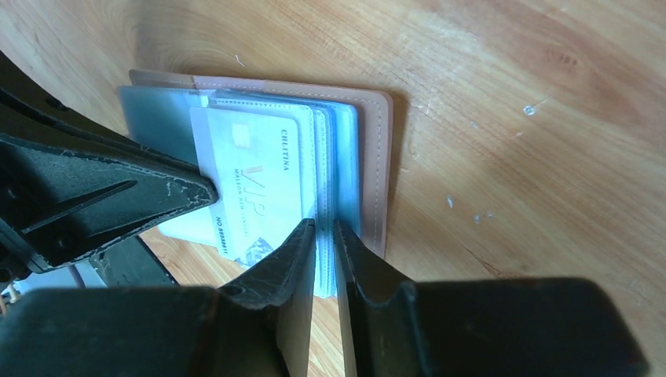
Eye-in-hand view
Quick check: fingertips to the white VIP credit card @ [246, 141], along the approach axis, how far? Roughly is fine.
~3 cm.
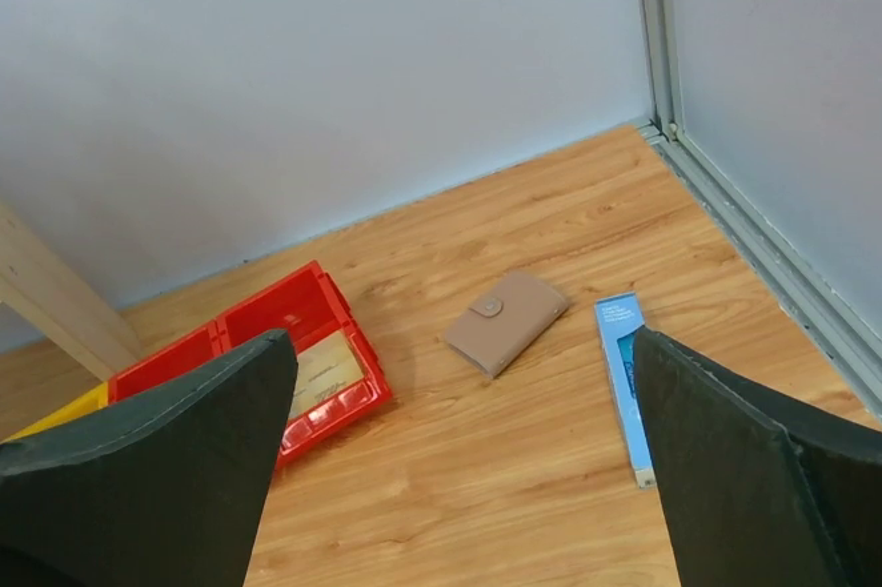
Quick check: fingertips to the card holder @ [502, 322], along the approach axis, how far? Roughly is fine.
~24 cm.
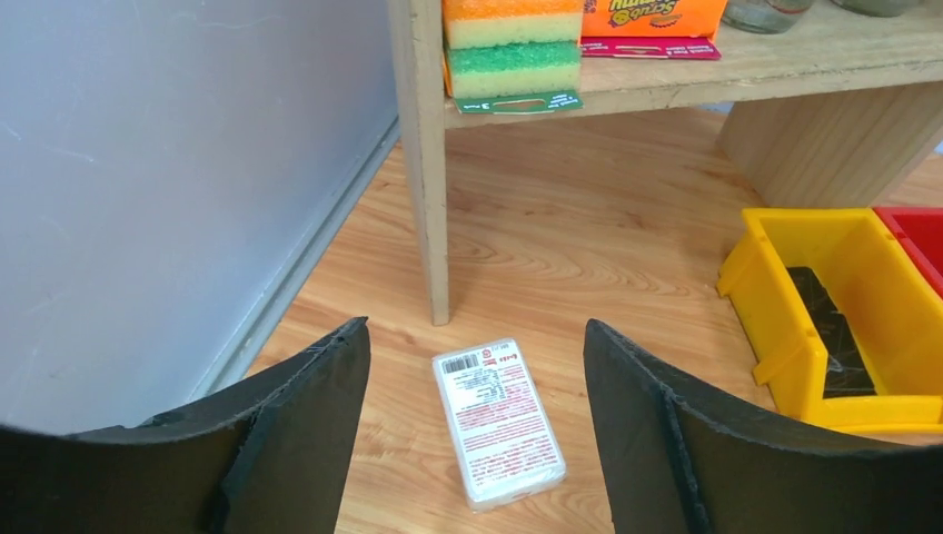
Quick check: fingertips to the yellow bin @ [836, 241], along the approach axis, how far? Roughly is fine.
~21 cm.
